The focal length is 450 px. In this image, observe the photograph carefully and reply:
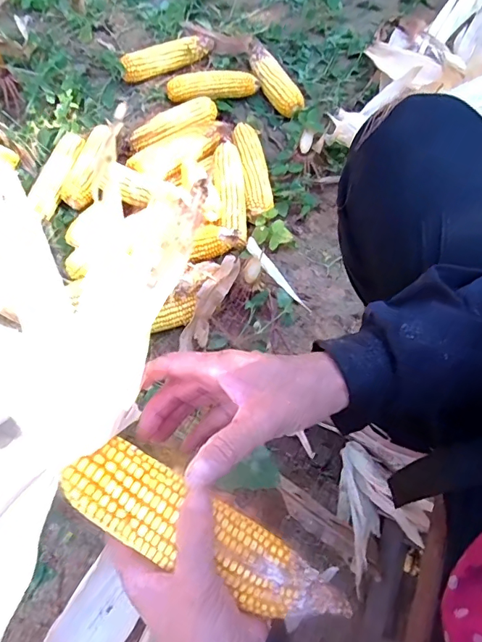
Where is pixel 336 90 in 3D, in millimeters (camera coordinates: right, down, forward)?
(199, -478, 954)

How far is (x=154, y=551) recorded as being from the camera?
276mm

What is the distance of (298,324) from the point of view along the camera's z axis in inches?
28.61

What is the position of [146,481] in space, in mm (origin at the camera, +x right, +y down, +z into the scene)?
(-60, 102, 286)

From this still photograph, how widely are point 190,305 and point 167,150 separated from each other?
31.8cm

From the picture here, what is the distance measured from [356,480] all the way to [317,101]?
0.725m

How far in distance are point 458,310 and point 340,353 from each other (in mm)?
86

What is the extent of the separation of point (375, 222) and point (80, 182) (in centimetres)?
57.1

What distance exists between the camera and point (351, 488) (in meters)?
0.589

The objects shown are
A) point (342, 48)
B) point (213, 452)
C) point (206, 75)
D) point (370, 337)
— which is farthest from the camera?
point (342, 48)

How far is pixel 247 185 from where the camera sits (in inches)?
30.81

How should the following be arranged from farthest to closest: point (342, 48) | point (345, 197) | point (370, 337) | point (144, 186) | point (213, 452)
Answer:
point (342, 48) > point (144, 186) > point (345, 197) > point (370, 337) > point (213, 452)

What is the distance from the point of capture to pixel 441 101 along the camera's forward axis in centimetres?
39.5

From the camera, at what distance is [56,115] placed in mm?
877

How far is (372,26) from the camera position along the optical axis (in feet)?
3.525

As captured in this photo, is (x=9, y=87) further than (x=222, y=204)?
Yes

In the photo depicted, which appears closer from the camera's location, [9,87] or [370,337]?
[370,337]

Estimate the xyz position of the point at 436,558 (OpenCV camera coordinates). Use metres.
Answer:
(0.190, 0.230, 0.431)

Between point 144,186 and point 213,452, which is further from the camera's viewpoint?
point 144,186

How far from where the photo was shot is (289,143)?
34.72 inches

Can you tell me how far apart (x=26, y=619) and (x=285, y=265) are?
0.615 m

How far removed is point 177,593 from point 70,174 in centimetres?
72.0

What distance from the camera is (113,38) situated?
1018 mm
